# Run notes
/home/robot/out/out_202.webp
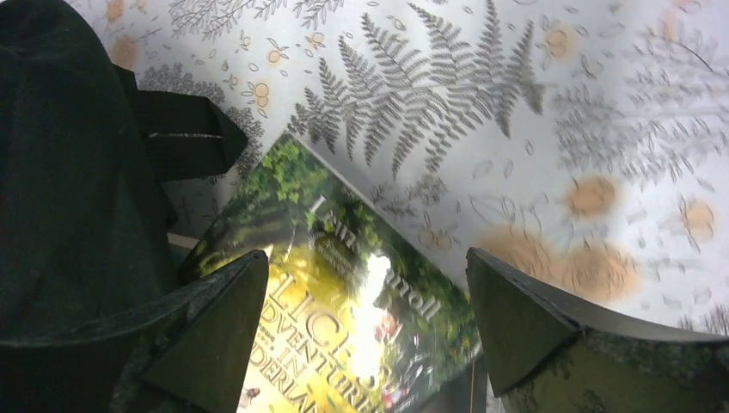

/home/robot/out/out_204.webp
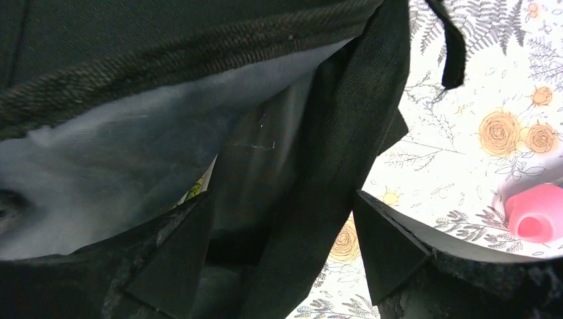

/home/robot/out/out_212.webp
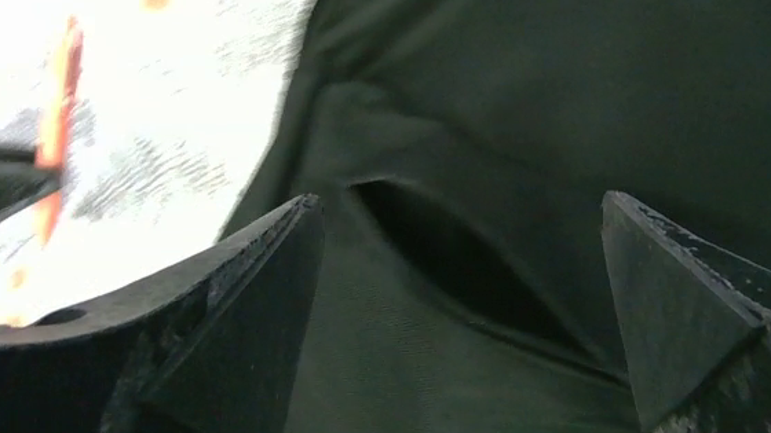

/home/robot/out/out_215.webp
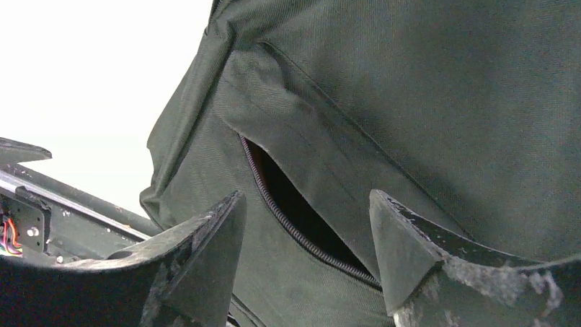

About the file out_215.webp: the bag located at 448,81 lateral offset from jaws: right by 3 in
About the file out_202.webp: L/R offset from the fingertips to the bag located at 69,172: left by 5 in
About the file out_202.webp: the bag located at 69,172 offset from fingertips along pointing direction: 1 in
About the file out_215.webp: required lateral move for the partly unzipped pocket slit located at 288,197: left
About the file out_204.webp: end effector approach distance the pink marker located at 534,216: 1 in
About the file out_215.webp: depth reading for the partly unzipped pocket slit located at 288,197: 7 in
